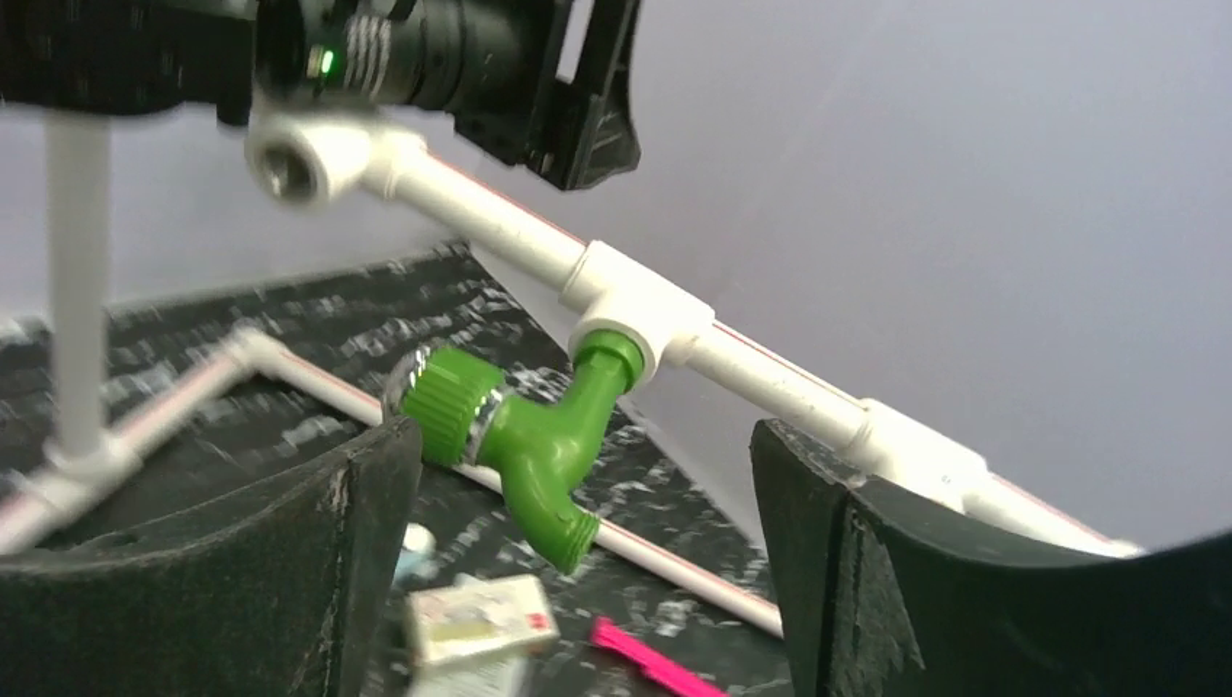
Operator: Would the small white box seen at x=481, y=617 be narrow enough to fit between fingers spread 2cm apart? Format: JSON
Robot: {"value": false}
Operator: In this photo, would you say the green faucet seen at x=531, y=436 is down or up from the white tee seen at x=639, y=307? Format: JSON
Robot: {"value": "down"}
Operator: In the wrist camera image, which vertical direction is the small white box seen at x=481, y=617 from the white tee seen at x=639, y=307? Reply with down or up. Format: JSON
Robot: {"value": "down"}
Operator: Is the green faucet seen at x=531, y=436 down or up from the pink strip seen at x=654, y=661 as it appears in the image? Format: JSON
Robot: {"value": "up"}
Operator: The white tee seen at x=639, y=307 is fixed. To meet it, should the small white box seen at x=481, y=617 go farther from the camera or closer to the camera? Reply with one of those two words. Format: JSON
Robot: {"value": "closer"}
